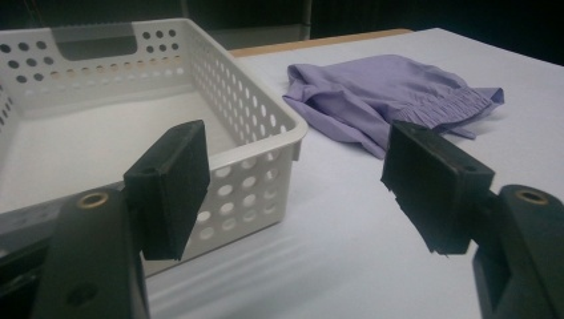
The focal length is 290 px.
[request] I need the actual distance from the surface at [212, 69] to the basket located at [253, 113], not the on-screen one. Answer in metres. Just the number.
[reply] 0.106
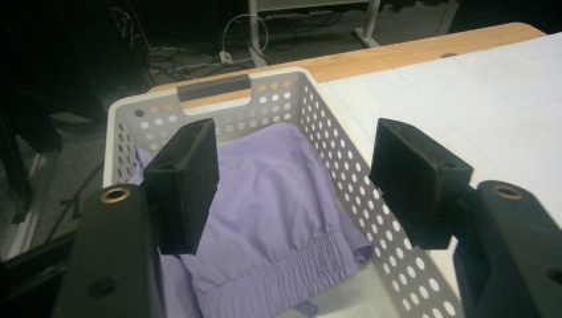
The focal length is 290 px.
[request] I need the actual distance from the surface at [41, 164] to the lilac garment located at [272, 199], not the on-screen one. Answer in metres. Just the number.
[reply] 1.372
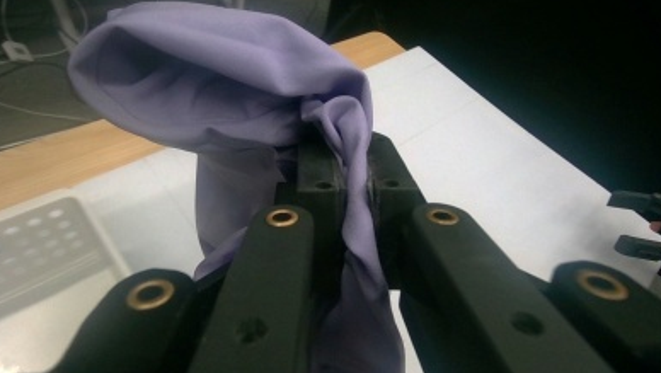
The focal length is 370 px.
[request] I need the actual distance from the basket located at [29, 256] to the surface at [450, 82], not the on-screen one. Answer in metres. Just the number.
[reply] 0.624
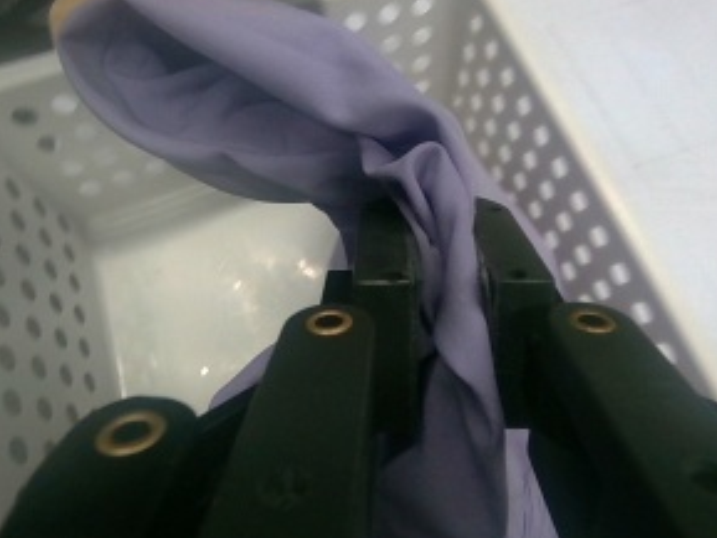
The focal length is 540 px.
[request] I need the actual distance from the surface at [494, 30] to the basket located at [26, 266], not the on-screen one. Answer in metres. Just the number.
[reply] 0.198
